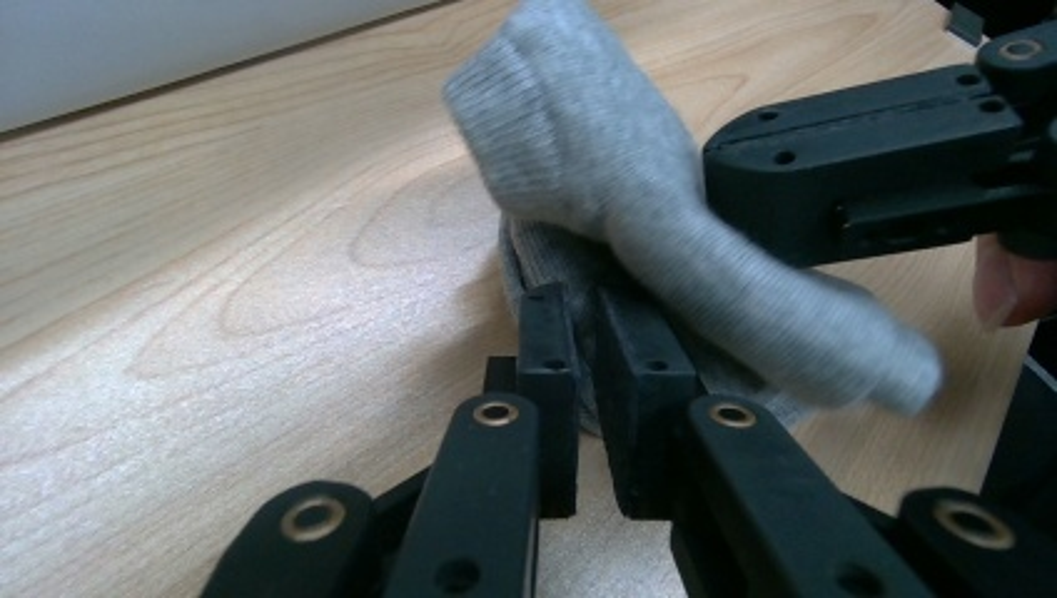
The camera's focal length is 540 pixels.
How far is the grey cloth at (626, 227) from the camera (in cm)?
8.1
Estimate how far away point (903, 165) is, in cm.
7.5
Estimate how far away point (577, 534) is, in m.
0.101
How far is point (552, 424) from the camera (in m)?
0.063
